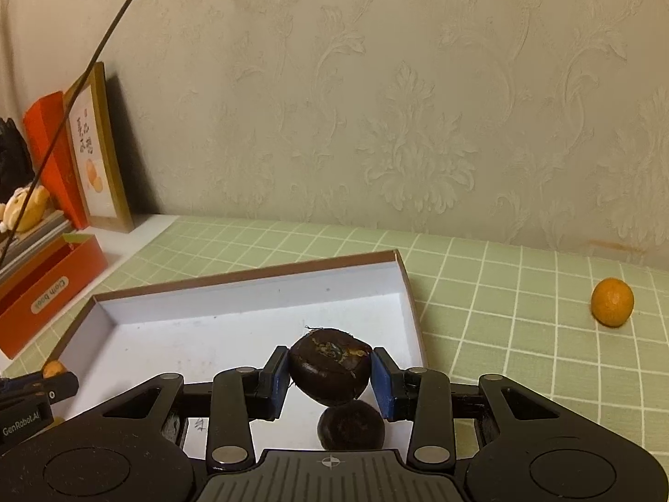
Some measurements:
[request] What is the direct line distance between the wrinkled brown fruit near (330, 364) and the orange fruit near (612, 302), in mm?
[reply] roughly 230 mm
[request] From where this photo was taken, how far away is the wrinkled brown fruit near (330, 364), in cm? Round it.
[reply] 13 cm.
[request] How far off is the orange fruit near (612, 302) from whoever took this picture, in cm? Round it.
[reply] Somewhere near 20 cm.
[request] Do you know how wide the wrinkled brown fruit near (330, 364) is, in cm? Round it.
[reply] The wrinkled brown fruit near (330, 364): about 3 cm.
